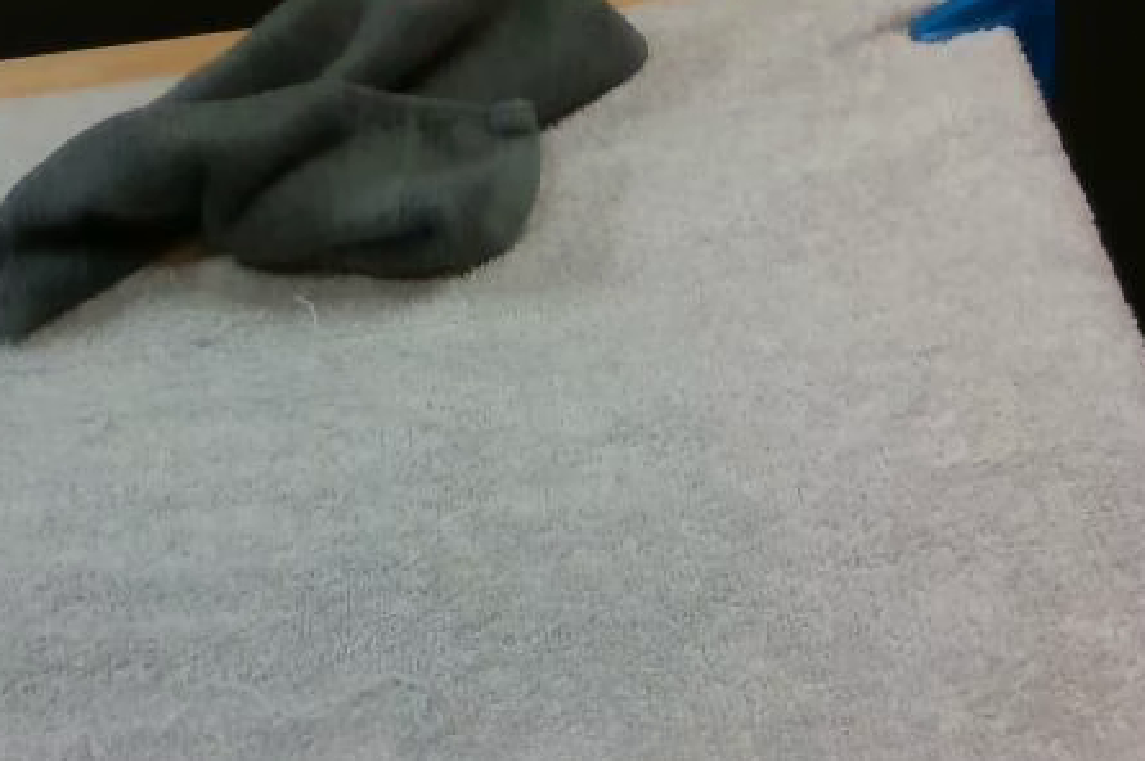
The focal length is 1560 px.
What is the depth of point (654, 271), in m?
0.525
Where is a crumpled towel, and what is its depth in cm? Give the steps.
Position in the image: (333, 127)
Opposite edges: (13, 189), (620, 85)
Apparent span = √((620 − 13)² + (189 − 85)²) = 616 px
Actual span ≈ 23.4 cm
Depth = focal length × actual span / apparent span = 1560 × 23.4 / 616 = 59.3 cm
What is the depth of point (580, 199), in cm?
56.1
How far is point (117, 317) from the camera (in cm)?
55.7
